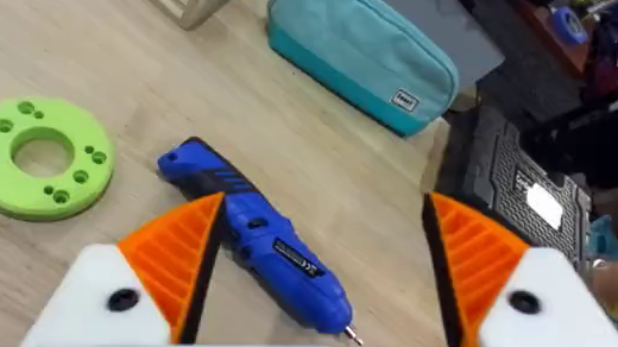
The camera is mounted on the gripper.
Looking through the camera, the teal pouch at 358,49 is about 46 centimetres away.
Judging by eye, the screwdriver at 257,252 is 34 centimetres from the camera.
When the spot at pixel 282,262 and the spot at pixel 423,277 are compared by distance to the camera, the closer is the spot at pixel 282,262.
The camera is separated from the spot at pixel 273,257 by 34 centimetres.
The camera is separated from the spot at pixel 127,62 by 38 centimetres.
Straight-line distance, the spot at pixel 273,257 to the teal pouch at 358,49: 25 centimetres.
Ranking the spot at pixel 124,166 and the spot at pixel 303,188 by depth, the farther comes out as the spot at pixel 303,188.
